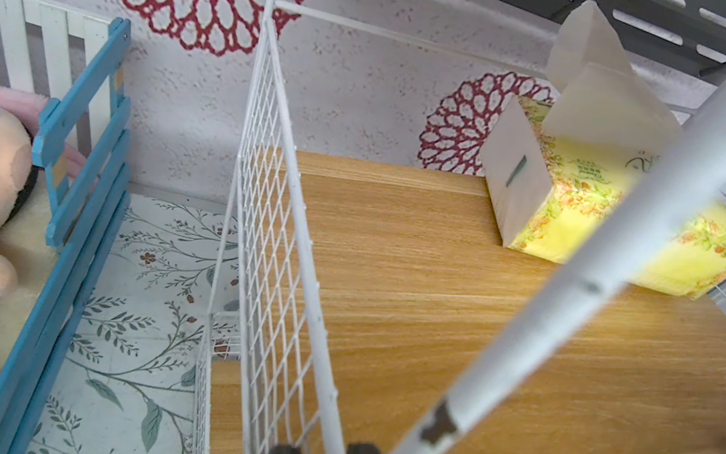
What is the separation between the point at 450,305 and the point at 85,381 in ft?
1.060

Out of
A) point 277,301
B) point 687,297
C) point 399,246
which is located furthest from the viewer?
point 687,297

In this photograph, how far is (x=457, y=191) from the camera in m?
0.275

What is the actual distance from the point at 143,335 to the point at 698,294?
433mm

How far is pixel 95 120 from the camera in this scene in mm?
383

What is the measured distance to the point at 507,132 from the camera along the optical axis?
10.77 inches

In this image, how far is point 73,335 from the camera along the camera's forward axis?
14.64 inches

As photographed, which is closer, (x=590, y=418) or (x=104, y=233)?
(x=590, y=418)

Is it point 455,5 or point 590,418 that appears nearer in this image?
point 590,418

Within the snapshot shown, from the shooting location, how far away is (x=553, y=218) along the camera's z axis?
0.780 ft

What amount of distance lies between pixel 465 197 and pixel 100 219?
326 millimetres

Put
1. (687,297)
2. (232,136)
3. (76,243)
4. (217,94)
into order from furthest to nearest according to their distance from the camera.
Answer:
1. (232,136)
2. (217,94)
3. (76,243)
4. (687,297)

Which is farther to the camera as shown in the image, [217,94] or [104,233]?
[217,94]

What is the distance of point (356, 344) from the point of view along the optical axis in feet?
0.582

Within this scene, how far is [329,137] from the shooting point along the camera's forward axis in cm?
51.8

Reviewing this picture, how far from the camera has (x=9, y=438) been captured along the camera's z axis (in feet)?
0.893

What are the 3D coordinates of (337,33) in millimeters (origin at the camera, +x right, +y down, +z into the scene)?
(-28, -185, 439)

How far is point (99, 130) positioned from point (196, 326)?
197 millimetres

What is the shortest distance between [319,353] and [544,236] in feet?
0.603

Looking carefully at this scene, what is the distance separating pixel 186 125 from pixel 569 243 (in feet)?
1.370

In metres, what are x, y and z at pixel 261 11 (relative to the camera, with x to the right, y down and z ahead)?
(-0.101, -0.198, 0.416)

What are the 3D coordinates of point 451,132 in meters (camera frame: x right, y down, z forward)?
(0.106, -0.108, 0.535)

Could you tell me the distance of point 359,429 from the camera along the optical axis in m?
0.153
